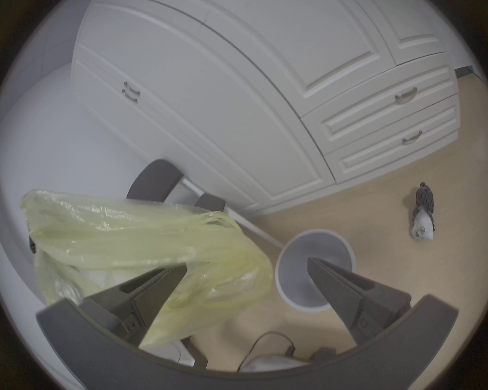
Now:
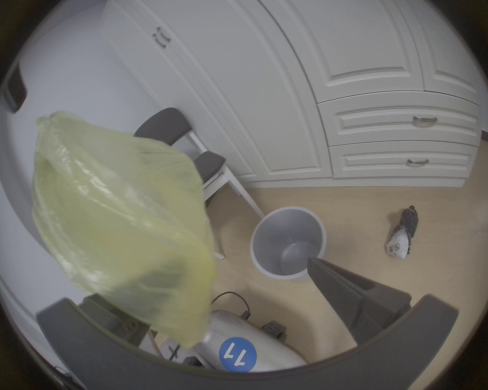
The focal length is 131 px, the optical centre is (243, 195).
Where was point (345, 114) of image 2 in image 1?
[330, 119]
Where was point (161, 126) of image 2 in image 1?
[153, 180]
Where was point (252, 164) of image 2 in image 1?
[252, 194]
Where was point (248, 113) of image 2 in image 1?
[235, 147]
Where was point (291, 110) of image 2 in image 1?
[276, 132]
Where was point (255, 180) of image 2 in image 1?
[259, 209]
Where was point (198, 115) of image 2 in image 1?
[186, 161]
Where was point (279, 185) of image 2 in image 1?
[285, 207]
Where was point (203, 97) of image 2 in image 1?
[186, 143]
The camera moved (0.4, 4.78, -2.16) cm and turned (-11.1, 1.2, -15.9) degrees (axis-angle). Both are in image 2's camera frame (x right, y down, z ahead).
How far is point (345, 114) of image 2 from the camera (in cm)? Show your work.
Same point in image 1: (330, 119)
Lens distortion: too large to triangulate
Estimated depth ≈ 33.4 cm
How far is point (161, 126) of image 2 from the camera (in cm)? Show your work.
Same point in image 1: (153, 180)
Lens distortion: too large to triangulate
Estimated depth ≈ 60.7 cm
